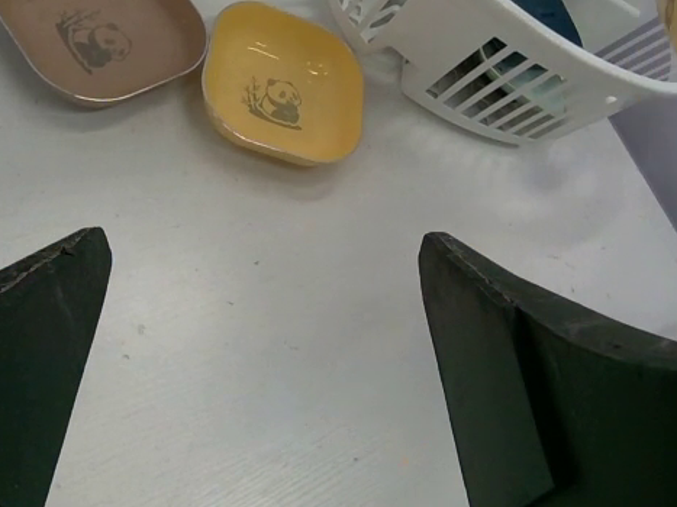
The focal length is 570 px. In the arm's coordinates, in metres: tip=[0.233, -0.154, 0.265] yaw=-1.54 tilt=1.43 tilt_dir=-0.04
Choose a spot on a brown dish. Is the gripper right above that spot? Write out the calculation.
Brown dish: pixel (97, 15)
Where the gripper would land: (94, 391)
Offset right in the picture ≈ -0.046 m
Offset up in the picture ≈ 0.281 m
Picture right, in the arm's axes = (cos(yaw), sin(yaw)) = (cos(-1.54), sin(-1.54)) = (0.031, -1.000)
Picture up, in the arm's axes = (-sin(yaw), cos(yaw)) = (1.000, 0.031)
Move = offset right × picture right + offset up × picture up = -0.046 × (0.031, -1.000) + 0.281 × (1.000, 0.031) = (0.280, 0.055) m
New position = tip + move = (0.233, -0.154) + (0.280, 0.055) = (0.513, -0.099) m
Distance to move = √(0.280² + 0.055²) = 0.285 m
Lined up (within 0.02 m)? 0.285 ≥ 0.02, so no
